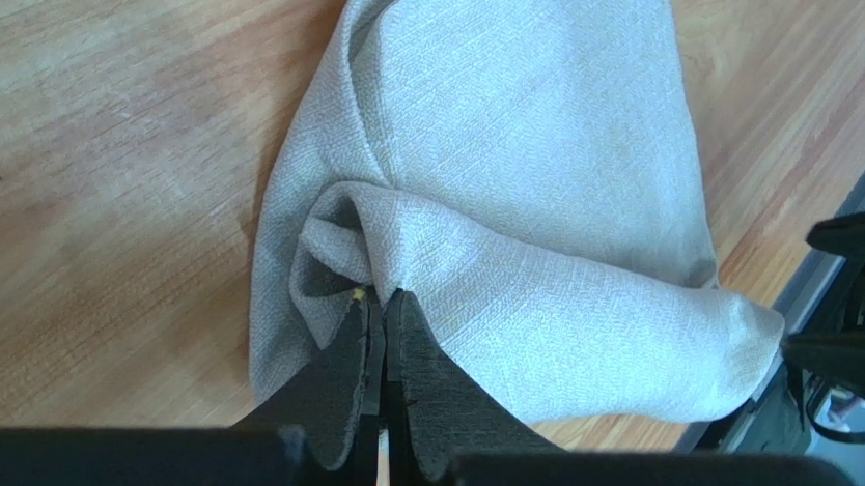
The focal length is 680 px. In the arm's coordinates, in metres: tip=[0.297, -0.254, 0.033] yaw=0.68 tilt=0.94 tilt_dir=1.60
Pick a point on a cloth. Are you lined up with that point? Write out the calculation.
Cloth: at (487, 178)
Going straight down, the gripper lands at: (337, 290)
Offset right in the picture: about 0.057 m
Offset up in the picture: about 0.024 m
Picture right, in the arm's axes = (cos(yaw), sin(yaw)) = (cos(0.68), sin(0.68)) = (0.778, 0.629)
Picture up, in the arm's axes = (-sin(yaw), cos(yaw)) = (-0.629, 0.778)
Move = offset right * picture right + offset up * picture up = 0.057 * (0.778, 0.629) + 0.024 * (-0.629, 0.778) = (0.029, 0.055) m
Target = tip + move = (0.297, -0.254) + (0.029, 0.055) = (0.326, -0.199) m
Length of the move = sqrt(0.029^2 + 0.055^2) = 0.062 m
Lined up (within 0.02 m)? 0.062 >= 0.02, so no
